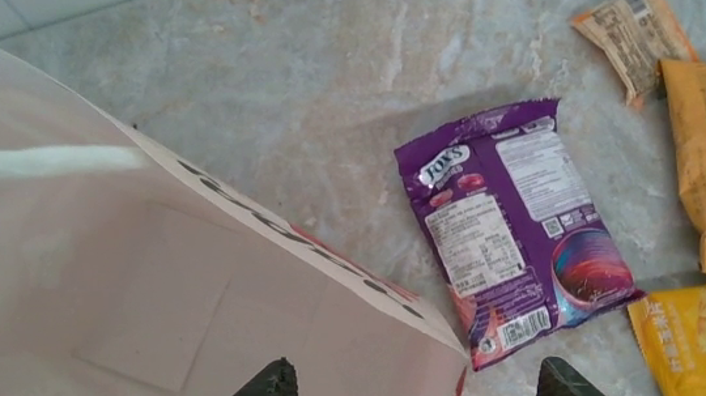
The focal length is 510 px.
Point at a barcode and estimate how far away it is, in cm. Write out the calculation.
Pixel: (523, 328)
Edge pixels: (501, 340), (548, 316)
Apparent span = √((548 − 501)² + (340 − 316)²) = 53 px
Actual span ≈ 3.4 cm
Depth = focal length × actual span / apparent span = 510 × 3.4 / 53 = 32.7 cm
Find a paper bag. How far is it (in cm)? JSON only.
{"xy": [152, 286], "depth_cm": 33.9}
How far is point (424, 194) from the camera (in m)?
0.35
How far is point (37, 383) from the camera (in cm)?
31.9
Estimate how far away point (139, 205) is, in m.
0.35
